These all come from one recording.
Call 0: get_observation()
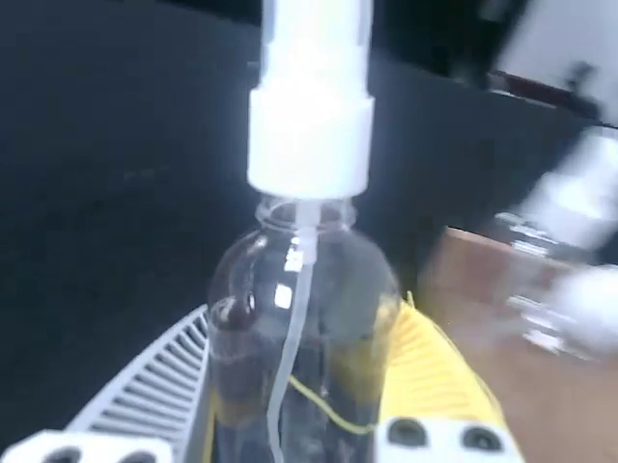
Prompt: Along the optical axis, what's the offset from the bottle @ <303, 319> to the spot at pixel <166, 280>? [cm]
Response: roughly 17.3 cm

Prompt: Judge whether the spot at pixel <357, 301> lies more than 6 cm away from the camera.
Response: yes

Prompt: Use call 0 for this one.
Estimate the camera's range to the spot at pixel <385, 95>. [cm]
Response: roughly 39.9 cm

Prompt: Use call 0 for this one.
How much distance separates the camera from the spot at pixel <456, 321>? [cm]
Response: roughly 25.7 cm

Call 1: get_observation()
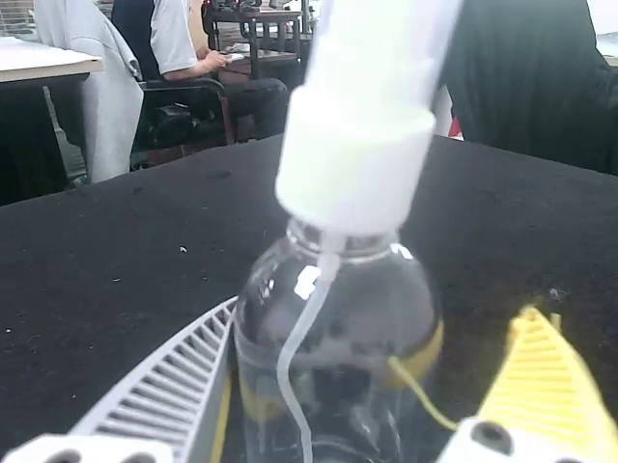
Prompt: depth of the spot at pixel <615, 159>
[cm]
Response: roughly 76.2 cm

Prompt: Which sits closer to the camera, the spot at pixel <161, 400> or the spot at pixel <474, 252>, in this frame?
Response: the spot at pixel <161, 400>

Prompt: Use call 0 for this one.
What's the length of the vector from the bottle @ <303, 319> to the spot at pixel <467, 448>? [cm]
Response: roughly 3.6 cm

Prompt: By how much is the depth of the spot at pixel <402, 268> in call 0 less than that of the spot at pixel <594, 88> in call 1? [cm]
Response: 40.7 cm

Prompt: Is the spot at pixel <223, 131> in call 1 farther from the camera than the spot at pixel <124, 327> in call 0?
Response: yes

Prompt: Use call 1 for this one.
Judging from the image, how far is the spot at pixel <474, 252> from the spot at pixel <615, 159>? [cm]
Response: roughly 65.1 cm

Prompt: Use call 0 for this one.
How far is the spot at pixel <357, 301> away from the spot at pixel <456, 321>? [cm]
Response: roughly 18.8 cm

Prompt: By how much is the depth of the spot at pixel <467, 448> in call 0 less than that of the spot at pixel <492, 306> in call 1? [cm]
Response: 16.8 cm

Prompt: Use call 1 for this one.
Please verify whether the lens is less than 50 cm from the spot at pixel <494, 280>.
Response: yes

